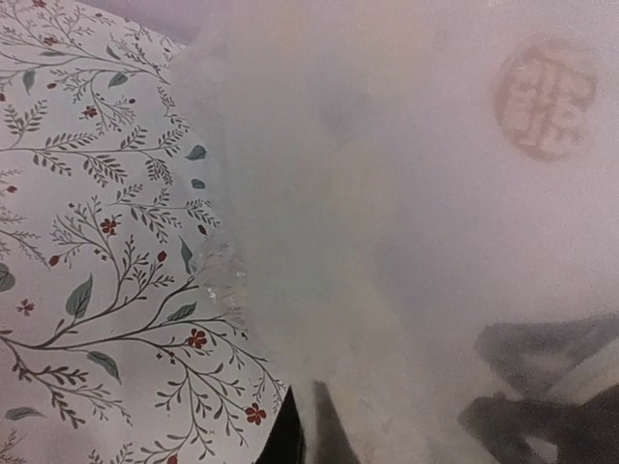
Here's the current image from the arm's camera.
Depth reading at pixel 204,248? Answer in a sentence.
The camera is 271 millimetres from pixel 204,248.

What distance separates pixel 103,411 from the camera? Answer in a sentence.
Its depth is about 152 millimetres.

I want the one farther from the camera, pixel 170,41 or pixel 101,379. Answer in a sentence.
Pixel 170,41 is deeper.

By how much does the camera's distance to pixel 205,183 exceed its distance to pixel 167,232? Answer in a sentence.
Pixel 205,183 sits 56 millimetres further back.

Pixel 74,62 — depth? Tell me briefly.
Somewhere near 239 millimetres.

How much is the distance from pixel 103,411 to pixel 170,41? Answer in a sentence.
It's about 421 millimetres.

